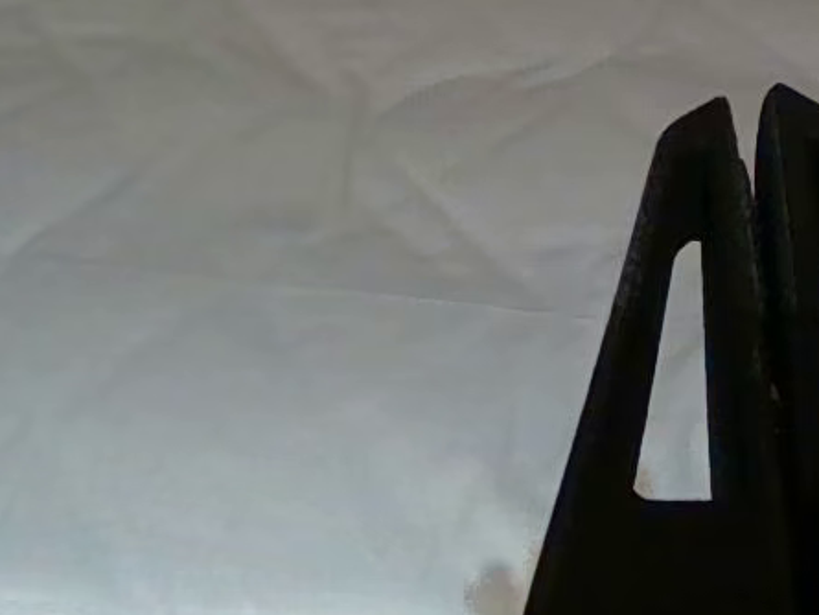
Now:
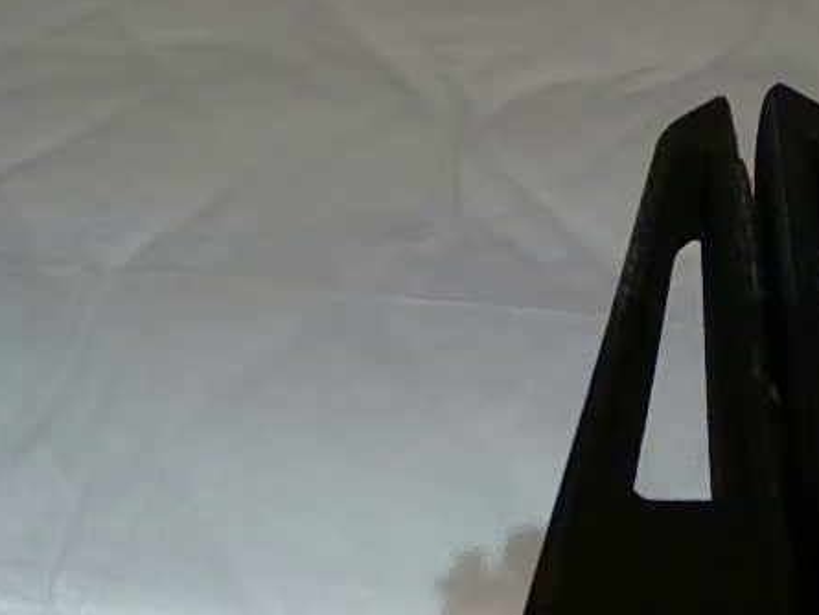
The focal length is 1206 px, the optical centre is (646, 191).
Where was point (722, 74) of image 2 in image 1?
[622, 70]
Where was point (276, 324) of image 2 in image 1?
[159, 313]
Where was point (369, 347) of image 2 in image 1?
[248, 335]
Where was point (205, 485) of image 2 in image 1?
[78, 470]
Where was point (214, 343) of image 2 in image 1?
[97, 331]
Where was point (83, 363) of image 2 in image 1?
out of view
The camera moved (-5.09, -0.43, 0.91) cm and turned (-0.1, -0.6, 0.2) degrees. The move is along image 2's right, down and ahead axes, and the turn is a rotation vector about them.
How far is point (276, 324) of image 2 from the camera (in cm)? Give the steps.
In image 1: (159, 313)
Lens distortion: small
Without the rotation = (159, 313) rotated by (0.1, 0.6, -0.2) degrees = (174, 312)
Shift in x = 174 - 276 = -102 px
Pixels from centre = 174 - 646 = -472 px
Depth = (focal length × move right - pixels from centre × move ahead) / shift = (1206 × (-5.09) - (-472) × 0.91) / (-102) = (-6138.54 - (-429.52)) / (-102) = -5709.02 / (-102) = 56.0 cm
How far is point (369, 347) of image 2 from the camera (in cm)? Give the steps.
In image 1: (248, 335)
Lens distortion: small
Without the rotation = (248, 335) rotated by (0.1, 0.6, -0.2) degrees = (263, 334)
Shift in x = 263 - 369 = -106 px
Pixels from centre = 263 - 646 = -383 px
Depth = (focal length × move right - pixels from centre × move ahead) / shift = (1206 × (-5.09) - (-383) × 0.91) / (-106) = (-6138.54 - (-348.53)) / (-106) = -5790.01 / (-106) = 54.6 cm
